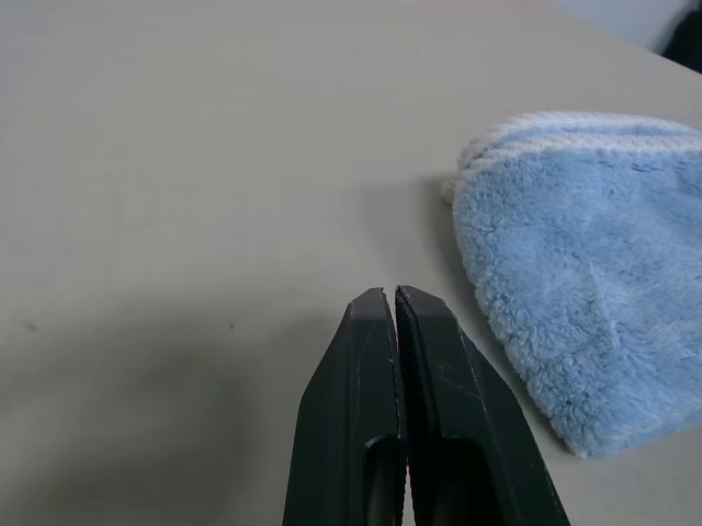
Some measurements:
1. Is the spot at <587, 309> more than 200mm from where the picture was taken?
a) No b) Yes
a
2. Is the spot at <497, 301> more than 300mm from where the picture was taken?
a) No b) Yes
a
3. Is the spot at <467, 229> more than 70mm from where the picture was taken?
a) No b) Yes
b
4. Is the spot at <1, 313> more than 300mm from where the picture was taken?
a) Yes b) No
b
